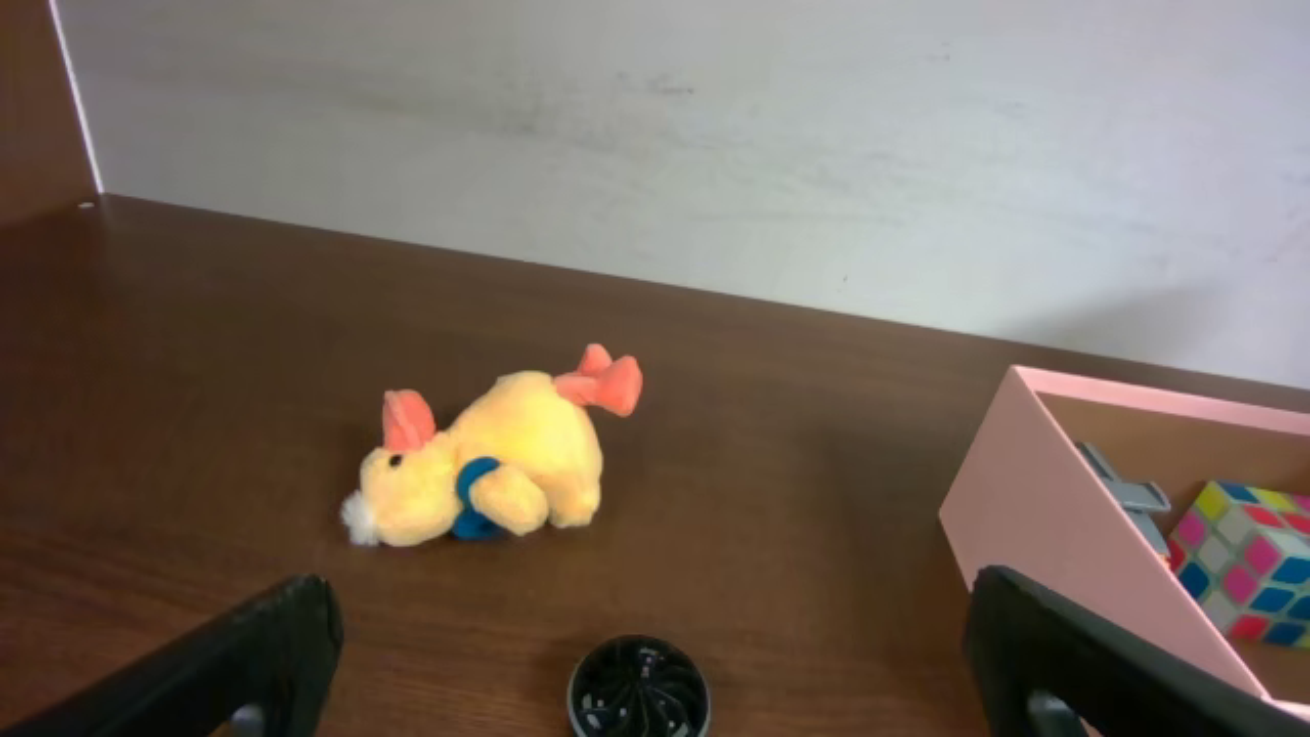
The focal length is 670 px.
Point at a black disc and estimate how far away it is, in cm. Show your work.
Position in the image: (639, 692)
Edges: (570, 685), (705, 685)
Apparent size = 705 - 570 = 135 px
Physical size ~ 4.9 cm
Distance from the camera = focal length * physical size / apparent size = 670 * 4.9 / 135 = 24.3 cm
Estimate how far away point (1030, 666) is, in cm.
8.0
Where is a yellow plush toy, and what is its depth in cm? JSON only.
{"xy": [475, 480], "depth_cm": 29.2}
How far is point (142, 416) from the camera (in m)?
0.363
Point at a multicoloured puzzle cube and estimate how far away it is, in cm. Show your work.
Position in the image: (1239, 541)
Edges: (1239, 486), (1239, 637)
Apparent size = 637 - 486 = 151 px
Physical size ~ 7.5 cm
Distance from the camera = focal length * physical size / apparent size = 670 * 7.5 / 151 = 33.3 cm
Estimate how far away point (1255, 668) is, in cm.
31.8
